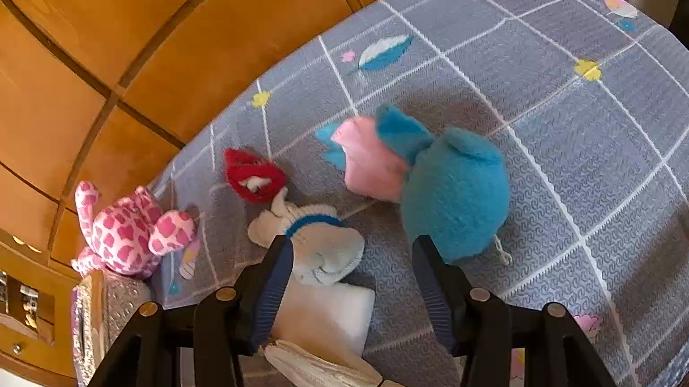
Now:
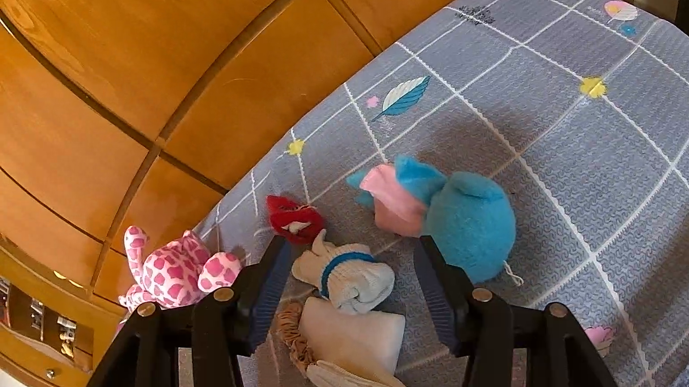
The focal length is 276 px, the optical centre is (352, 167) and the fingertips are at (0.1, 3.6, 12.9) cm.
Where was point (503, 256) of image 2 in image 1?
[494, 229]
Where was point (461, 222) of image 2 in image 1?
[455, 185]
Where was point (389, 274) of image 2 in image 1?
[358, 242]
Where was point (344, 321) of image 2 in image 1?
[305, 293]
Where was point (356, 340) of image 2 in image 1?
[319, 315]
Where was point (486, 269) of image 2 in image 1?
[476, 243]
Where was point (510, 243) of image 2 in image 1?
[504, 215]
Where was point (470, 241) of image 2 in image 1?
[463, 208]
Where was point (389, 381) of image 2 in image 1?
[359, 366]
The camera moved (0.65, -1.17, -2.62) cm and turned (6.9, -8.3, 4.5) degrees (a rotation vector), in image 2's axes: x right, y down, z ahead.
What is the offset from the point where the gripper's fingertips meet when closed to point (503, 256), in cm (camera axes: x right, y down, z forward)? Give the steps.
In image 1: (494, 229)
Lens distortion: too large to triangulate
Depth by eye ~ 13.6 cm
Right of the camera ~ 8.7 cm
Down from the camera ~ 5.1 cm
Offset = (right, down, depth) - fingertips = (8.7, 5.1, 13.6) - (0.1, 3.6, 12.9) = (8.6, 1.5, 0.7) cm
Between the fingers? no
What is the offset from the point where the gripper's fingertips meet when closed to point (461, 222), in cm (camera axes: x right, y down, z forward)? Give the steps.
In image 1: (455, 185)
Lens distortion: too large to triangulate
Depth by eye ~ 13.9 cm
Right of the camera ~ 5.9 cm
Down from the camera ~ 3.0 cm
Offset = (right, down, depth) - fingertips = (5.9, 3.0, 13.9) - (0.1, 3.6, 12.9) = (5.8, -0.6, 1.0) cm
Between the fingers? no
